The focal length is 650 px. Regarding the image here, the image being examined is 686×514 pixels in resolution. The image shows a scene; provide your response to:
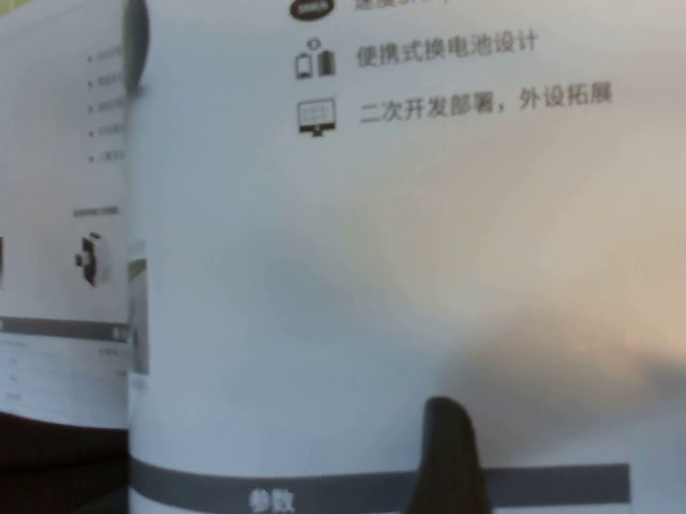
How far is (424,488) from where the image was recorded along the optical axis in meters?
0.085

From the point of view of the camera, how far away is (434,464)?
91 mm

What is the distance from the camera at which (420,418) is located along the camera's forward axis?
121 millimetres

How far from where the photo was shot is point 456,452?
9.3cm

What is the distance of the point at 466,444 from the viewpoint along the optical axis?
0.096 meters

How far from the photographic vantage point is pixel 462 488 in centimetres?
8.5

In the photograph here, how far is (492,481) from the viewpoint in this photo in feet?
0.388

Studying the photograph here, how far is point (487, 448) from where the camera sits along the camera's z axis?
118 millimetres
